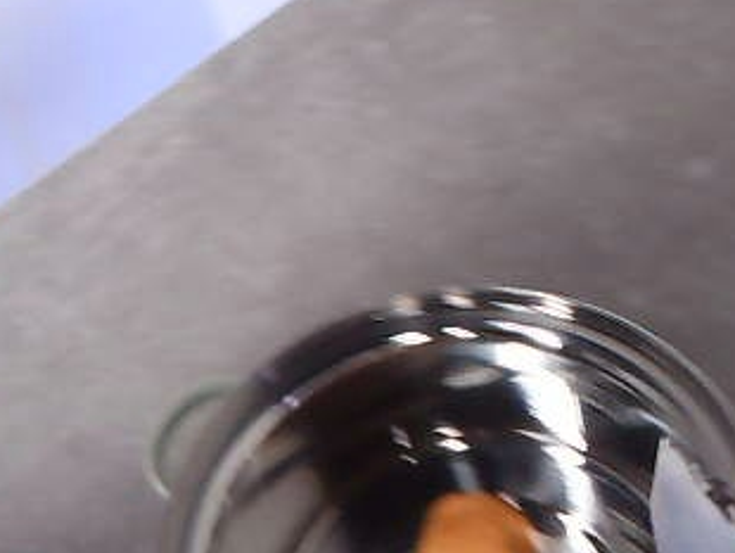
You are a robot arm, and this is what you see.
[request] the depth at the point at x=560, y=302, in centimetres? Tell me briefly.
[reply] Relative to the camera, the point at x=560, y=302 sits at a depth of 44.9cm.
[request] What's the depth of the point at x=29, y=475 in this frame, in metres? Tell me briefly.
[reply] From where the picture was taken, the point at x=29, y=475 is about 0.666m away.
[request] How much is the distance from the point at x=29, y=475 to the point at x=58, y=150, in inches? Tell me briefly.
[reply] As the crow flies, the point at x=29, y=475 to the point at x=58, y=150 is 38.8in.
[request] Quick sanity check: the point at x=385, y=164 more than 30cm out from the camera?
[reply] yes
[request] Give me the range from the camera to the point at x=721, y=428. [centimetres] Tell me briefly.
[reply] The point at x=721, y=428 appears at a camera distance of 40.3cm.
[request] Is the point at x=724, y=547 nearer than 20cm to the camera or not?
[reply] yes
